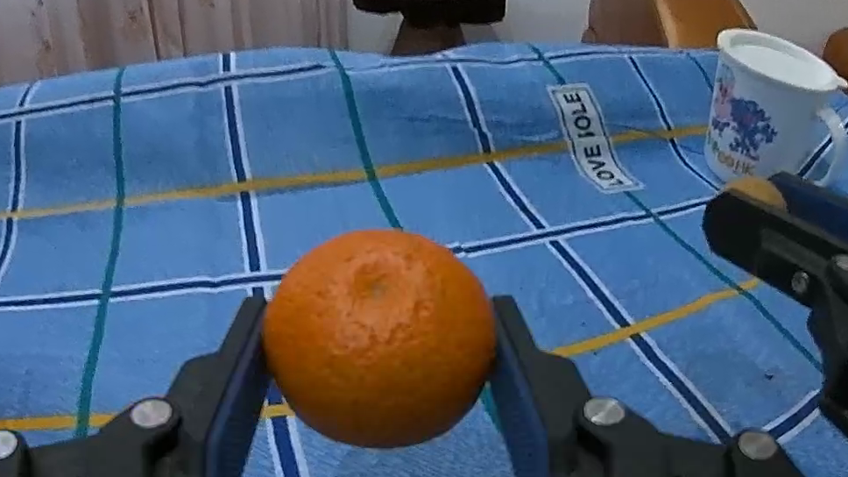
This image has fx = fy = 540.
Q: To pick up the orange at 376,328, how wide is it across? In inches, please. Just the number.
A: 1.8
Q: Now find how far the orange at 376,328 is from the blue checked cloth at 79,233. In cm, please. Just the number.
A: 25.2
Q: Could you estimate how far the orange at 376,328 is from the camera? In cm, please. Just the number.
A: 9.4
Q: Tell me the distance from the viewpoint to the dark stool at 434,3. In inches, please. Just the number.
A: 75.1
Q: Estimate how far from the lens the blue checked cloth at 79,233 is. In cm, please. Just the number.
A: 27.6
